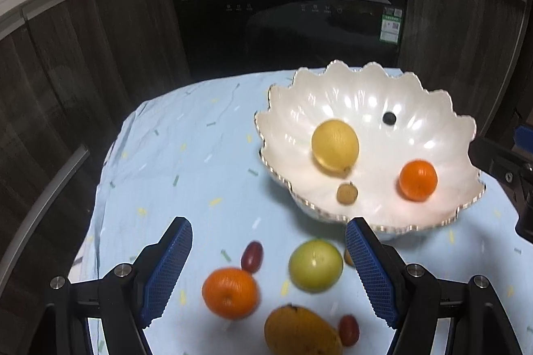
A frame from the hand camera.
Relative to where the blueberry at [389, 119] is, is the mango at [303, 342] closer to the lens or farther from it?
1. closer 2. farther
Answer:
1
On the screen, to get to the dark built-in oven at [292, 21], which vertical direction does the lemon at [334, 145] need to take?
1. up 2. down
Answer:
1
Quick check: is the lemon at [334, 145] too wide for fingers that open to 14cm?
1. Yes 2. No
Answer:
2
Tell me whether the blueberry at [389, 119] is left or right of the dark built-in oven at [292, 21] in the image.
1. left 2. right
Answer:
2
Which way in the image, up or down, should the robot move the dark built-in oven at [292, 21] to put it at the green apple at [315, 264]?
1. down 2. up
Answer:
1
The white scalloped bowl at [295, 106] is fixed in place. Closer to the camera or farther from it: which way does the mango at [303, 342] have to go to reach it?
1. closer 2. farther
Answer:
2
Given that the blueberry at [389, 119] won't move, must the mango at [303, 342] go left or right to reach it?
1. right 2. left
Answer:
1
